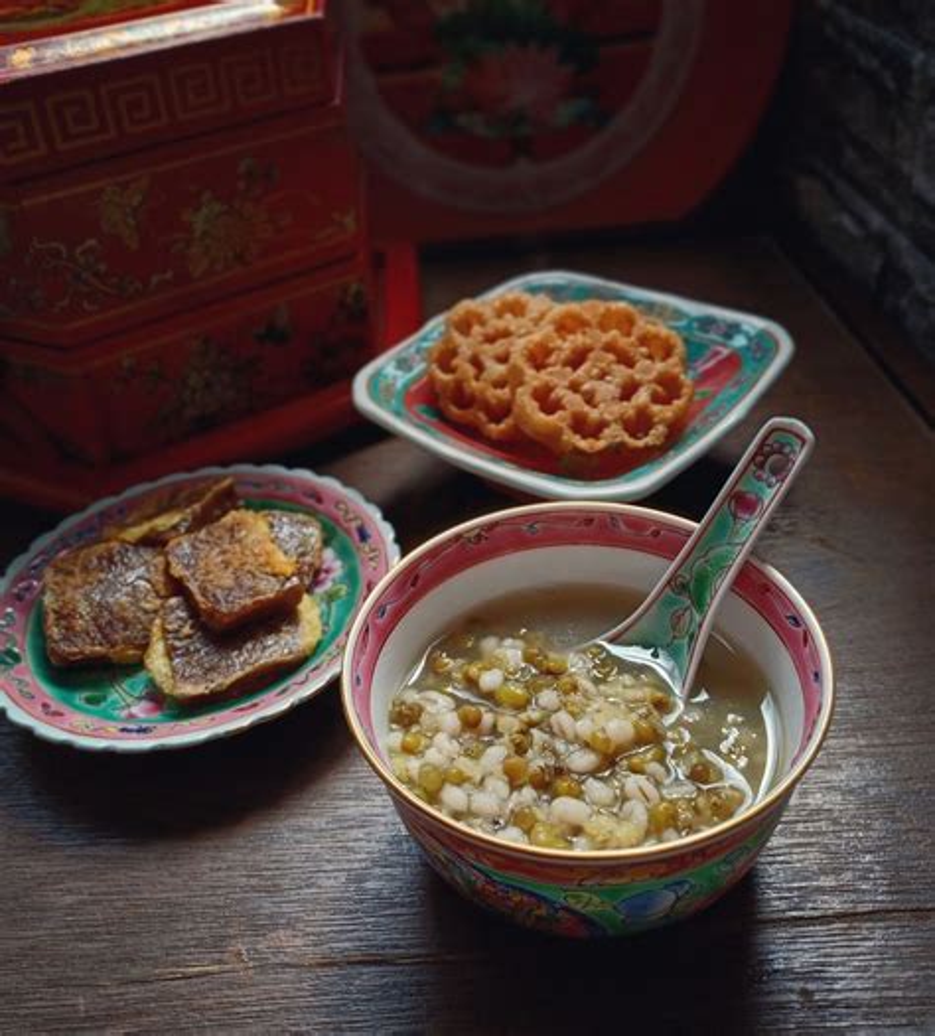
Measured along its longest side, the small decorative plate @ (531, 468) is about fourteen centimetres.
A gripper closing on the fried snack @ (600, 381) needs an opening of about six centimetres.
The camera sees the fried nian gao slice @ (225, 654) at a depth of forty-nine centimetres.
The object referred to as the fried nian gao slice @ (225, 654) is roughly five centimetres long.
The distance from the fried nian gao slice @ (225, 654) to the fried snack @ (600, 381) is fifteen centimetres.
